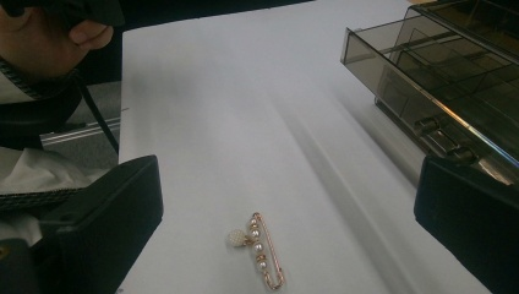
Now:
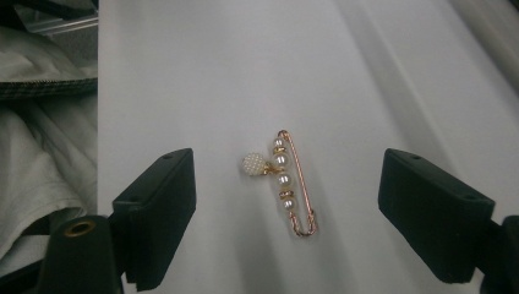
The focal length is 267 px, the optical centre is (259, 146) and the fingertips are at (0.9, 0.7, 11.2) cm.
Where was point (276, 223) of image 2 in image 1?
[254, 281]
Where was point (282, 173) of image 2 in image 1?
[257, 242]
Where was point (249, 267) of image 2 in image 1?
out of view
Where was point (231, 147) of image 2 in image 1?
[219, 227]
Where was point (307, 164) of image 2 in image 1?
[276, 236]
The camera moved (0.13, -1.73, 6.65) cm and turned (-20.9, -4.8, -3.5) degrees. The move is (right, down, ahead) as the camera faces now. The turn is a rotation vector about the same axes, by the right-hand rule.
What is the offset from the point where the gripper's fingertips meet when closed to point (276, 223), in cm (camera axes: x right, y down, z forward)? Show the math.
Match in image 1: (254, 281)
Lens distortion: small
Without the rotation = (254, 281) rotated by (20.9, 4.8, 3.5) degrees = (271, 174)
Disparity in y = 174 - 223 = -49 px
Pixels from centre = 174 - 146 = 28 px
Depth = (focal length · move down - pixels from centre · move ahead) / disparity = (267 · (-1.73) - 28 · 6.65) / (-49) = (-461.91 - 186.2) / (-49) = -648.11 / (-49) = 13.2 cm
Right of the camera = (x - centre x) · depth / focal length = (276 - 259) · 13.2 / 267 = 0.8 cm
Down from the camera = (y - centre y) · depth / focal length = (223 - 146) · 13.2 / 267 = 3.8 cm
From the fingertips = (right, down, depth) - fingertips = (0.8, 3.8, 13.2) - (0.9, 0.7, 11.2) = (-0.1, 3.1, 2.0) cm
Would the fingertips close on that exact spot? no
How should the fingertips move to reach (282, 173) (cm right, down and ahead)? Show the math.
Match in image 1: (257, 242)
Lens distortion: small
Without the rotation = (257, 242) rotated by (20.9, 4.8, 3.5) degrees = (276, 141)
Disparity in y = 141 - 173 = -32 px
Pixels from centre = 141 - 146 = -5 px
Depth = (focal length · move down - pixels from centre · move ahead) / disparity = (267 · (-1.73) - (-5) · 6.65) / (-32) = (-461.91 - (-33.25)) / (-32) = -428.66 / (-32) = 13.4 cm
Right of the camera = (x - centre x) · depth / focal length = (282 - 259) · 13.4 / 267 = 1.2 cm
Down from the camera = (y - centre y) · depth / focal length = (173 - 146) · 13.4 / 267 = 1.4 cm
From the fingertips = (right, down, depth) - fingertips = (1.2, 1.4, 13.4) - (0.9, 0.7, 11.2) = (0.3, 0.7, 2.2) cm
Would the fingertips close on that exact spot? no
